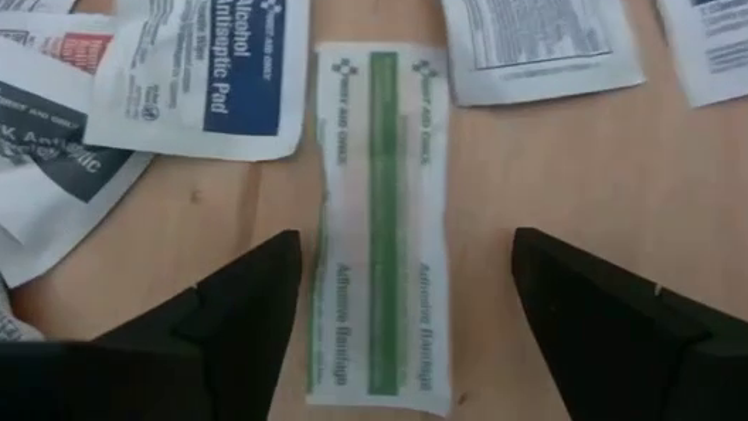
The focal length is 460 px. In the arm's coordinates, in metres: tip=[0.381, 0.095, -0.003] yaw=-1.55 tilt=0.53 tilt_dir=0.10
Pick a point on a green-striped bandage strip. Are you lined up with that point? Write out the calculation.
Green-striped bandage strip: pixel (380, 223)
Where the gripper would land: (405, 245)
Gap right in the image ≈ -0.006 m
Gap up in the image ≈ 0.005 m
Image right, in the arm's axes = (cos(yaw), sin(yaw)) = (cos(-1.55), sin(-1.55)) = (0.021, -1.000)
Image up, in the arm's axes = (-sin(yaw), cos(yaw)) = (1.000, 0.021)
Move = gap right × image right + gap up × image up = -0.006 × (0.021, -1.000) + 0.005 × (1.000, 0.021) = (0.005, 0.006) m
Goal = tip + move = (0.381, 0.095) + (0.005, 0.006) = (0.386, 0.101) m
Length of the move = √(0.005² + 0.006²) = 0.008 m
Lined up (within 0.02 m)? 0.008 < 0.02, so yes
